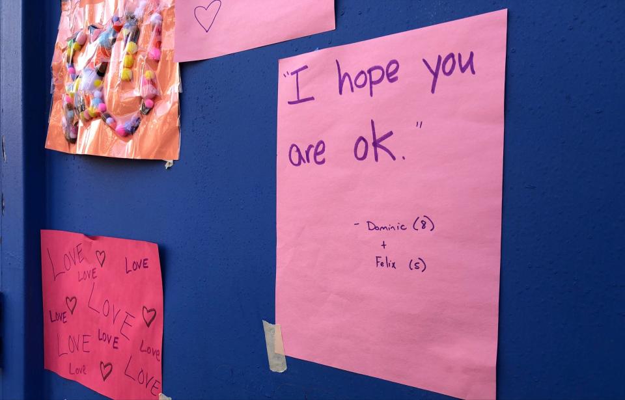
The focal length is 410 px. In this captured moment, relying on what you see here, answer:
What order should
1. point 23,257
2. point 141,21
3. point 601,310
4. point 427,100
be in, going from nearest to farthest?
point 601,310
point 427,100
point 141,21
point 23,257

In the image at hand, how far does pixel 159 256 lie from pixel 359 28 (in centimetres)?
61

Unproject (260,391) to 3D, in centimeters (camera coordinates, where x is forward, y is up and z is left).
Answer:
(76, -36, 10)

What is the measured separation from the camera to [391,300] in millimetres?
614

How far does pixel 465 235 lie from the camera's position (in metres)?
0.55

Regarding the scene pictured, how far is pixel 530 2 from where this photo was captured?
52 cm

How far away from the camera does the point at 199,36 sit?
31.9 inches

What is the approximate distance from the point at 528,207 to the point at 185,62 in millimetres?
689

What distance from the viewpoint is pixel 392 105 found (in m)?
0.60

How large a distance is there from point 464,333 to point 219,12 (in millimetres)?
701

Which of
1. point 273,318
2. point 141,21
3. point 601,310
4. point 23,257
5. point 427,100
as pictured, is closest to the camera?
point 601,310

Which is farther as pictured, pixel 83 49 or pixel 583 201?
pixel 83 49

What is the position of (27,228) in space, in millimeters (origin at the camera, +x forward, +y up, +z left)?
(1119, -79, 781)

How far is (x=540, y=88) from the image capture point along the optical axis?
51 centimetres

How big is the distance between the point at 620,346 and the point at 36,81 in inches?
55.0

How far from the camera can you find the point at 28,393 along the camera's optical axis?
3.67ft

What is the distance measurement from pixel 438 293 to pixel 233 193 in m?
0.42

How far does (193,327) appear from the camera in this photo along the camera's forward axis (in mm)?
847

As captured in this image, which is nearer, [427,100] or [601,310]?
[601,310]

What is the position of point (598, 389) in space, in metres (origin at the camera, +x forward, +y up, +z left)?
(0.49, -0.23, -0.34)

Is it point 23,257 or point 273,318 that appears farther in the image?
point 23,257

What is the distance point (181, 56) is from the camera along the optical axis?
2.73ft

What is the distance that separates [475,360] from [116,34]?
38.8 inches
